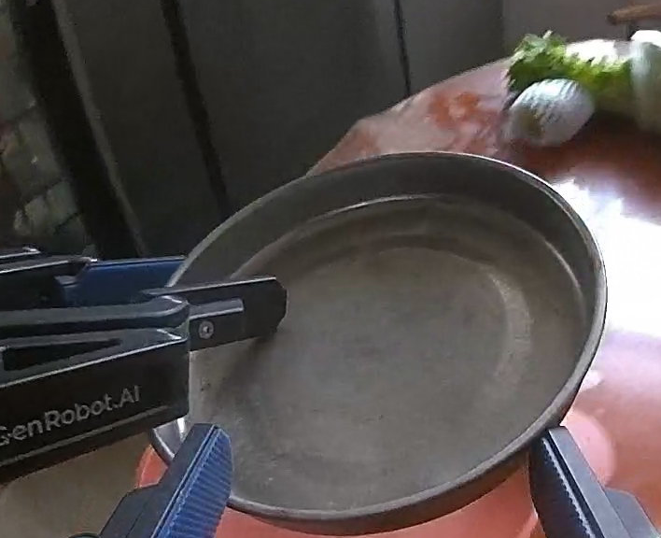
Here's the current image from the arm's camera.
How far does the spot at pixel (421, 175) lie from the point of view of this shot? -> Depth: 19.8 centimeters.
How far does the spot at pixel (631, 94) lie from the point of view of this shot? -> Depth: 41.4 centimeters.
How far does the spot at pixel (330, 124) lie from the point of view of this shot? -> Depth: 105.8 centimeters.
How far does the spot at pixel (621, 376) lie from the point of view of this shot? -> Depth: 24.4 centimeters.
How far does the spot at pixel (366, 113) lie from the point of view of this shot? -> Depth: 99.6 centimeters.
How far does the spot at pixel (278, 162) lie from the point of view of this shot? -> Depth: 119.4 centimeters.
